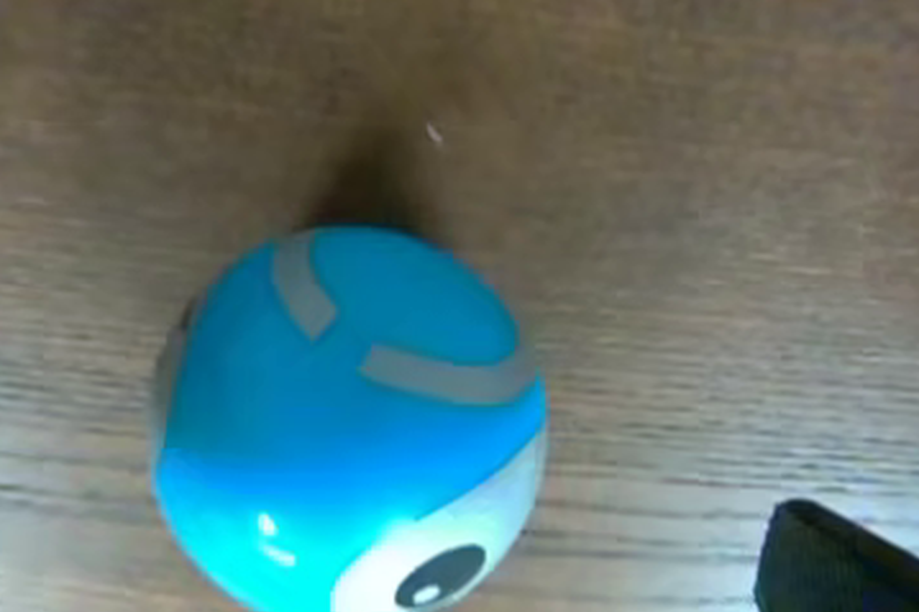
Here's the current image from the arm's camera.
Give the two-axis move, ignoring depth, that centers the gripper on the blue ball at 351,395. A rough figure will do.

Left 0 cm, then up 1 cm.

